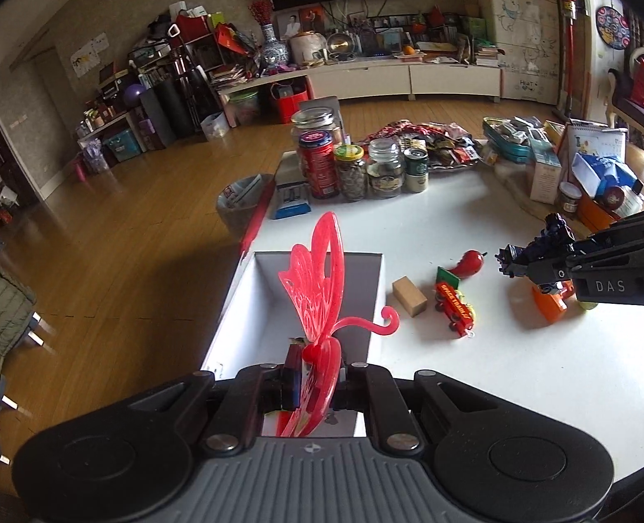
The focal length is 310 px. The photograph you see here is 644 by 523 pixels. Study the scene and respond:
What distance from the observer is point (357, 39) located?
2.045 m

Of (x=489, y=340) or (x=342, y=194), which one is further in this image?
(x=342, y=194)

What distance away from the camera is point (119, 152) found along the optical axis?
8.368ft

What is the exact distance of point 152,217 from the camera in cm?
153.1

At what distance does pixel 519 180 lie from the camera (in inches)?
24.79

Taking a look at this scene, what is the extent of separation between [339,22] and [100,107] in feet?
8.057

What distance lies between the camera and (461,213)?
63.3 cm

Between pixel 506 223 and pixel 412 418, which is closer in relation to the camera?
pixel 412 418

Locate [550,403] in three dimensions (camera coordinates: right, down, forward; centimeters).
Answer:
(33.6, 19.9, 31.9)

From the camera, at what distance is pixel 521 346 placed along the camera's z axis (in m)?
0.396

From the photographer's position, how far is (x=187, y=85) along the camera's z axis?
7.249 ft

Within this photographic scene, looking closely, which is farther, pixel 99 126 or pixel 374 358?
pixel 99 126

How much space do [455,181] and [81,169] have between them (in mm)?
3807

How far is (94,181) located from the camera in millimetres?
2496

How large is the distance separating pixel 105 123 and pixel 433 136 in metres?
3.163

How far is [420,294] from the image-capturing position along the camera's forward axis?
47.2cm

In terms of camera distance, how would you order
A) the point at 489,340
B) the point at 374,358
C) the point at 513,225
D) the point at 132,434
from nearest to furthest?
the point at 132,434
the point at 374,358
the point at 489,340
the point at 513,225

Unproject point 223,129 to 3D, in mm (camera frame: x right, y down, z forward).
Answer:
(-778, -1063, 2214)

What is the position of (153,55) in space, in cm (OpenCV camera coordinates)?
(-152.6, -194.3, 205.9)

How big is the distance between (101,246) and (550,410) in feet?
6.634

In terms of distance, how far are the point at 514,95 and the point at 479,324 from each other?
96.48 inches

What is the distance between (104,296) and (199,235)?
21.38 inches

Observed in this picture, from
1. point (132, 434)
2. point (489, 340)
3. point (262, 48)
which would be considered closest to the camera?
point (132, 434)
